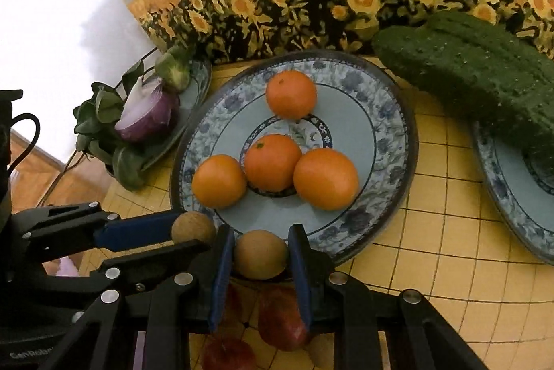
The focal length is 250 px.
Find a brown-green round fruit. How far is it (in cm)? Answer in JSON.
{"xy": [261, 254], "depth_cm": 10.7}
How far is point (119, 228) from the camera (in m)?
0.120
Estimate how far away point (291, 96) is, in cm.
15.5
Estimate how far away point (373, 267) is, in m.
0.114
